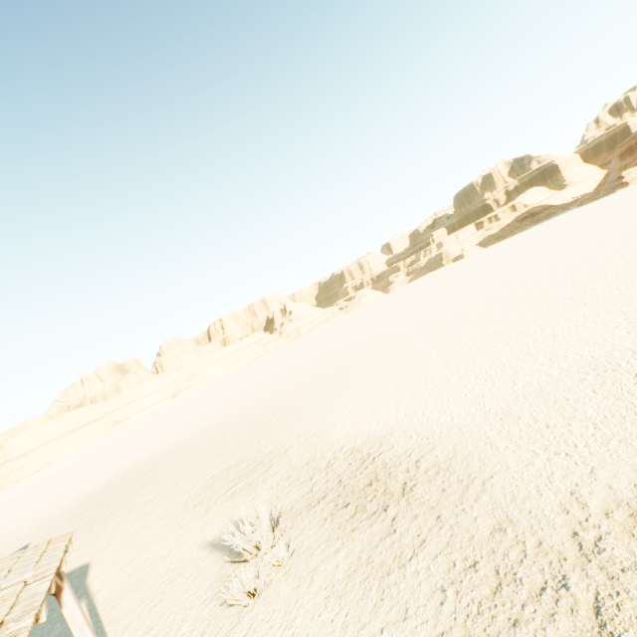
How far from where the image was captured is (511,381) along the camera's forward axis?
34.7 feet

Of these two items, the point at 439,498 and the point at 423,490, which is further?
the point at 423,490

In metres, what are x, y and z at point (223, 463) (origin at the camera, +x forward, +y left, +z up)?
(16.64, 4.97, -7.57)

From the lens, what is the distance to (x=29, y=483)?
55.2 meters

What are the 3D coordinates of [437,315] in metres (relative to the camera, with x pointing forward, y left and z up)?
(28.44, -10.62, 0.31)

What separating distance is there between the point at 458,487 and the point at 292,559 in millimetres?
4168

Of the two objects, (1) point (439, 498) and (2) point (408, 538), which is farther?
(1) point (439, 498)

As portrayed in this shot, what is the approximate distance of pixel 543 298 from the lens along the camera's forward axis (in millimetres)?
17969

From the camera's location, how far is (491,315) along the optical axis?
1983 centimetres

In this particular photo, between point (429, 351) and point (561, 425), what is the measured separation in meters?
11.1

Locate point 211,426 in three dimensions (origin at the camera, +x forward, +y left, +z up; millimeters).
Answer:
(28234, 9485, -9573)

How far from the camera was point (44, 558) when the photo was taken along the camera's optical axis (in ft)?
15.2

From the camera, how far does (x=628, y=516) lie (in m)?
4.86

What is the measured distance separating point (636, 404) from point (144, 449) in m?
38.7

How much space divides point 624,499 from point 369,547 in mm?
4550

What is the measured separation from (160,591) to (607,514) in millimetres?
10427

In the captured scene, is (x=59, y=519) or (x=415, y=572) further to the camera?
(x=59, y=519)

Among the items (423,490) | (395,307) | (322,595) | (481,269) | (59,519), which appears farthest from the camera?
(395,307)

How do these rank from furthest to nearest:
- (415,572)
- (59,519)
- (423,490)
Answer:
(59,519), (423,490), (415,572)

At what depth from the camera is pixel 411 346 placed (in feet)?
70.9

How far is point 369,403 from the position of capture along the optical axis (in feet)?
48.9

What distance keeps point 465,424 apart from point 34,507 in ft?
139

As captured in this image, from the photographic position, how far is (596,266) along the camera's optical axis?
1914 cm
